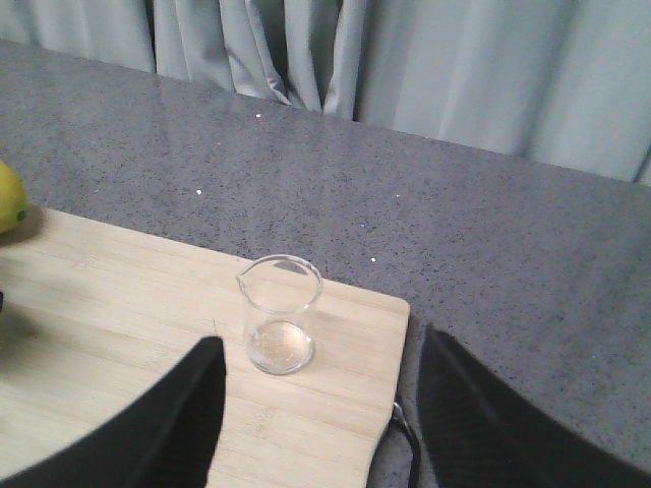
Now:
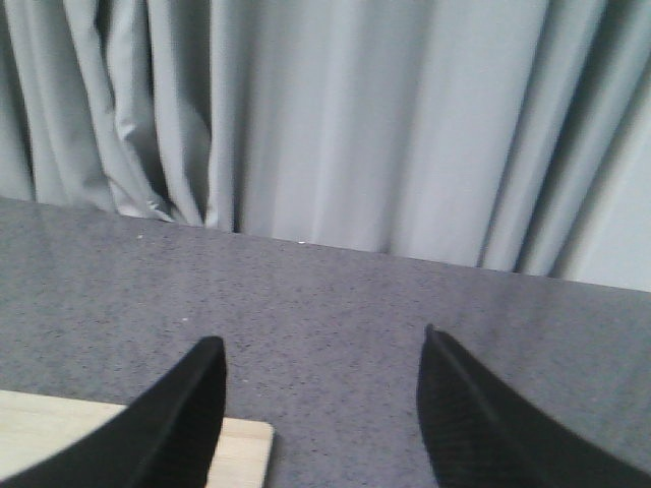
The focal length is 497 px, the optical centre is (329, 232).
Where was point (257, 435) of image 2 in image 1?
[395, 309]
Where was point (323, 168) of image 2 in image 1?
[468, 47]
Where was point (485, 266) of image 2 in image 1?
[644, 181]
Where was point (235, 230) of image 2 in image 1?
[354, 118]
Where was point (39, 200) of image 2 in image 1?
[160, 72]
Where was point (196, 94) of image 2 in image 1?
out of view
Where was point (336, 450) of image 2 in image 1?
[476, 339]
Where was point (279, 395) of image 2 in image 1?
[410, 278]
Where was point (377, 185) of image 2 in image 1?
[528, 73]
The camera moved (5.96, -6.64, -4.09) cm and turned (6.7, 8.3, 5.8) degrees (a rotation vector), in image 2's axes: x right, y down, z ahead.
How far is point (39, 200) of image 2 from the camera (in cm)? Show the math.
In image 1: (160, 72)
Lens distortion: small
Corrected for the turn = (160, 72) rotated by (-6.7, -8.3, -5.8) degrees = (68, 148)
Shift in y = 148 − 200 = -52 px
Pixels from centre = 148 − 232 = -84 px
Depth = (focal length × move down − pixels from centre × move ahead) ÷ shift = (497 × (-6.64) − (-84) × (-4.09)) ÷ (-52) = (-3300.08 − 343.56) ÷ (-52) = -3643.64 ÷ (-52) = 70.1 cm
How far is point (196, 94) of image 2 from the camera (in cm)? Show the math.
In image 1: out of view, so can't triangulate
Depth ≈ 60.9 cm
